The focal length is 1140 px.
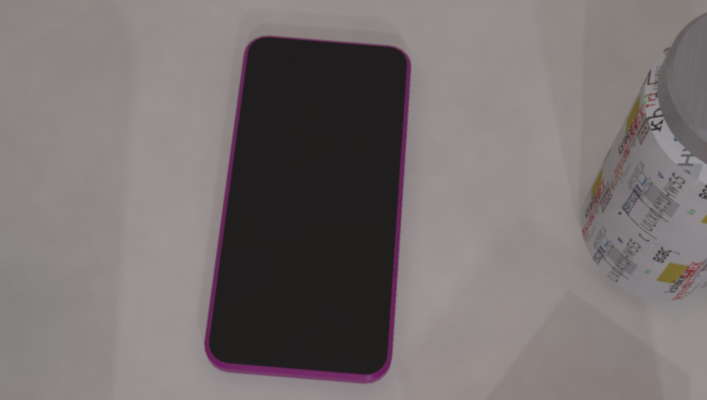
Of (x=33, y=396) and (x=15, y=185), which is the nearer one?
(x=33, y=396)

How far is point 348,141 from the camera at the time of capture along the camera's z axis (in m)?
0.508

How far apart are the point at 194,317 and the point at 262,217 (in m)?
0.051

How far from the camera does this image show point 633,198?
1.410 ft

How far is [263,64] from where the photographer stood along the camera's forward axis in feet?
1.716

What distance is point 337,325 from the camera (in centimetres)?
47.2

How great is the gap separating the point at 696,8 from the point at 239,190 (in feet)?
0.783

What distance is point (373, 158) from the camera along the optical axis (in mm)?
505

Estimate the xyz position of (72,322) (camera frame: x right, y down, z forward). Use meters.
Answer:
(-0.118, 0.051, 0.478)

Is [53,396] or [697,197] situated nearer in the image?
[697,197]

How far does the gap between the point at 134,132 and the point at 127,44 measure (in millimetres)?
47

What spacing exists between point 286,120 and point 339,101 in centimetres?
2.6

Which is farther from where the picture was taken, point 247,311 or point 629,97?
point 629,97

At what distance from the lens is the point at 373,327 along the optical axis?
0.472 metres

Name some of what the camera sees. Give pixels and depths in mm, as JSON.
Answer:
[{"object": "phone", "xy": [312, 212], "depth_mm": 493}]

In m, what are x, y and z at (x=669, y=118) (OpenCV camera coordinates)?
(0.106, -0.027, 0.386)

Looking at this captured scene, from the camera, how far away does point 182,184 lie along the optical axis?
506 mm

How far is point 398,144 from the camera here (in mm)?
508
